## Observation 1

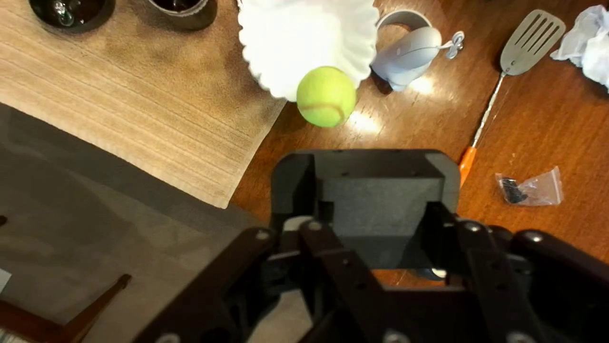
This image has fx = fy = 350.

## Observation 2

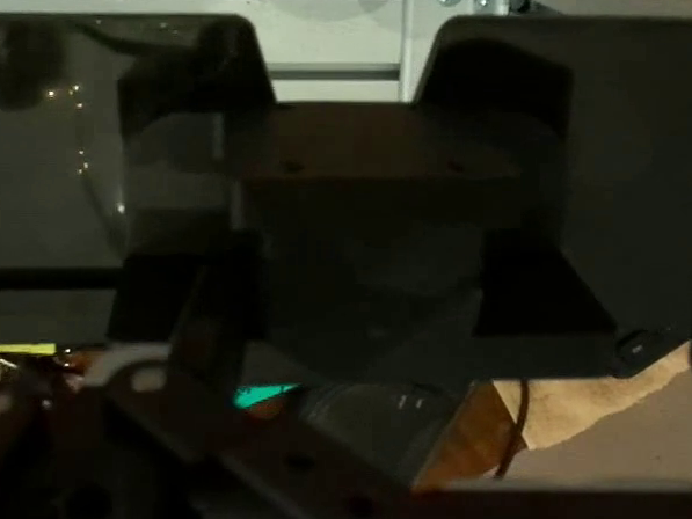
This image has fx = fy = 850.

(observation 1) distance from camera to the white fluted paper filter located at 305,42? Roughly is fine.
39 centimetres
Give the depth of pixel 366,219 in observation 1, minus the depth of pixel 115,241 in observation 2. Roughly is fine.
-5 centimetres
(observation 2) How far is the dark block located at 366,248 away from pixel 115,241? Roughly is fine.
7 centimetres
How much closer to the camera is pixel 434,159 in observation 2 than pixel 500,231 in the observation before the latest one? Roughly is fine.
33 centimetres
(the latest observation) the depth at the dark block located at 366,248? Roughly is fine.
16 centimetres
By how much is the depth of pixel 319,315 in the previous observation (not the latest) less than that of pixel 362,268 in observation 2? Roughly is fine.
6 centimetres
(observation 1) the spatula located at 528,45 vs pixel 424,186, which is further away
the spatula located at 528,45
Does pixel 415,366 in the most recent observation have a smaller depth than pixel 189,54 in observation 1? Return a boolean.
true
